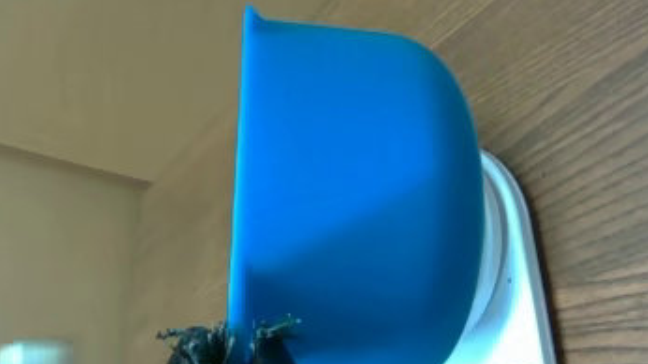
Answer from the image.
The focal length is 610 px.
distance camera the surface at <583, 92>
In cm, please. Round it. 38
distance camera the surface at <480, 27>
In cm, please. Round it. 47
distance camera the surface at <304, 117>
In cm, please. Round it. 11
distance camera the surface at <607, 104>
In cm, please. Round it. 37
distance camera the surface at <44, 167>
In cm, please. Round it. 101
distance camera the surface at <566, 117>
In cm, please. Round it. 39
